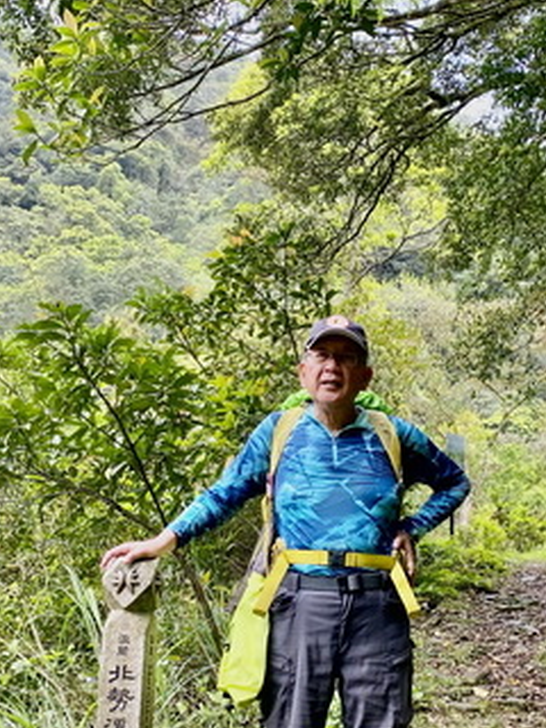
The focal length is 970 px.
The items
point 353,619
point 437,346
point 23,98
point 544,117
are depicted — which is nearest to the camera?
point 353,619

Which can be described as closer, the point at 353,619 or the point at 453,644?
the point at 353,619

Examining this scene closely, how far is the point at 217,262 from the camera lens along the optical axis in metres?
6.23

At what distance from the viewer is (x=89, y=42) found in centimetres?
382

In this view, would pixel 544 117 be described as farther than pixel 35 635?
Yes

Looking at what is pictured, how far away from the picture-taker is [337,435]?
301 cm

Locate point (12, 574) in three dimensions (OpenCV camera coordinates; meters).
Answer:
(-1.63, 1.32, 6.01)

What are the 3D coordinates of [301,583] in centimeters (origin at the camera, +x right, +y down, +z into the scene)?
(9, 67, 290)

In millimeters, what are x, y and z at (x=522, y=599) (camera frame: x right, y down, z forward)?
(2721, 2565, 10279)

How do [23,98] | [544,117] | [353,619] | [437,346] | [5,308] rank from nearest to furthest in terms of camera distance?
[353,619] < [23,98] < [544,117] < [437,346] < [5,308]

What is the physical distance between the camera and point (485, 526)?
55.7ft

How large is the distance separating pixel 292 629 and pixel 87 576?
10.3 ft

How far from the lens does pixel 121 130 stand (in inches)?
202

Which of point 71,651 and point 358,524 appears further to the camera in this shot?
point 71,651

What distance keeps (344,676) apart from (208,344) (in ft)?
12.1

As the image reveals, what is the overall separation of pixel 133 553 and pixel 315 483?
1.97 ft

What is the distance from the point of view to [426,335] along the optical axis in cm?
1938

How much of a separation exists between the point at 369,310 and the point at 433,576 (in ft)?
13.0

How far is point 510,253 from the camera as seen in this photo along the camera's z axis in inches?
408

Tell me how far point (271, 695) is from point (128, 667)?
1.50 feet

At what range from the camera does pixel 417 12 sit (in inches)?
214

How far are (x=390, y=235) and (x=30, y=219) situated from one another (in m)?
24.3

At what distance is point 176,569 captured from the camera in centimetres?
597
